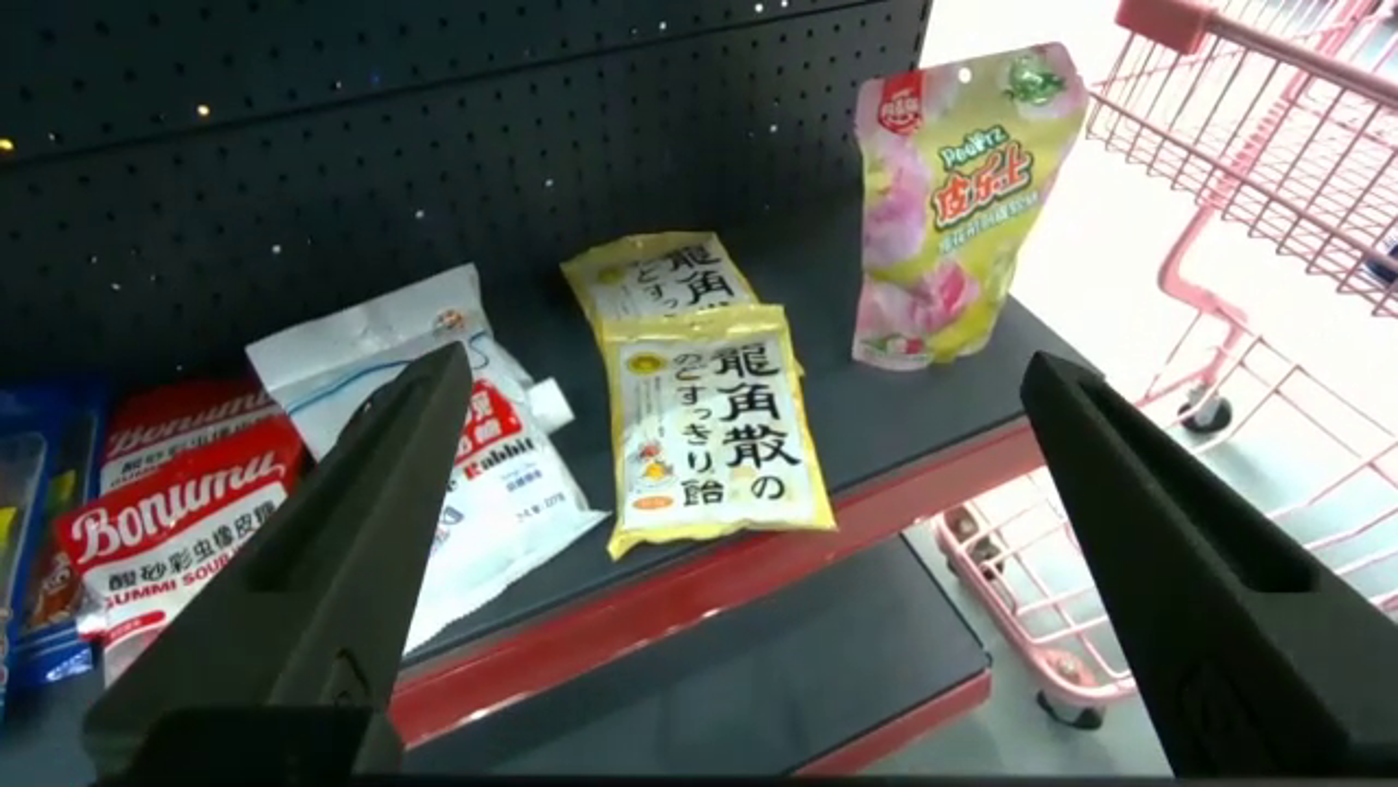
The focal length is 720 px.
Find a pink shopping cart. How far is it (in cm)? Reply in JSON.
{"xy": [1246, 106], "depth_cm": 46.7}
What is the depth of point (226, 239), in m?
0.470
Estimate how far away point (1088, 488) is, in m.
0.107
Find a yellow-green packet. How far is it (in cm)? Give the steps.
Pixel: (711, 433)
Edge pixels: (611, 440), (804, 414)
Size in the image = sqrt((804 - 611)^2 + (440 - 414)^2) = 195 px
Real size ≈ 12.4 cm
Distance from the camera = focal length * real size / size in the image = 720 * 12.4 / 195 = 45.8 cm
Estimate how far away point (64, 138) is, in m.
0.398
